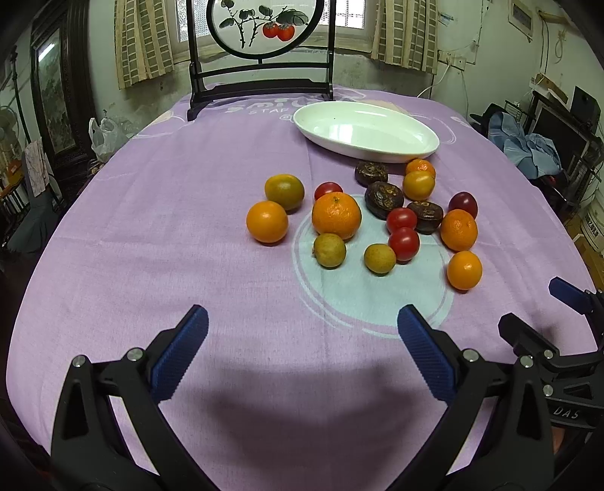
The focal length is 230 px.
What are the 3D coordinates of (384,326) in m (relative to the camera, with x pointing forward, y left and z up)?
(0.161, -0.063, -0.066)

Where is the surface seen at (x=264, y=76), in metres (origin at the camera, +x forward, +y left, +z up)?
(0.954, 0.187, 0.829)

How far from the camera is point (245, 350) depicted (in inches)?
5.87

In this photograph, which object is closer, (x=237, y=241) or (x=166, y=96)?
(x=237, y=241)

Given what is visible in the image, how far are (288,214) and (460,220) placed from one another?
0.182m

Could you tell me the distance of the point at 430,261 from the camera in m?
0.203

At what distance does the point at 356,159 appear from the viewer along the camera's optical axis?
0.319m

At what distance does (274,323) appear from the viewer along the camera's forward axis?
6.47 inches

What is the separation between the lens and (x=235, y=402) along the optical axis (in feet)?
0.403

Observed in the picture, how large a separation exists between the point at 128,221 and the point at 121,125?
139.2cm

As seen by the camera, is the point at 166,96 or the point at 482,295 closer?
the point at 482,295

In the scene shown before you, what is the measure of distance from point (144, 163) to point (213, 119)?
0.622 ft

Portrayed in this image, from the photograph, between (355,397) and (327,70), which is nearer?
(355,397)

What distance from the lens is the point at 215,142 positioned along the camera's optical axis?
35.0 cm

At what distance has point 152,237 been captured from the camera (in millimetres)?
217

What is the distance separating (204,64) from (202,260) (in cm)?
120.2

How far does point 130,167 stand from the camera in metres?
0.308

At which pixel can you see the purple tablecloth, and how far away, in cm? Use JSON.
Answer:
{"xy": [169, 227], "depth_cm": 22.7}
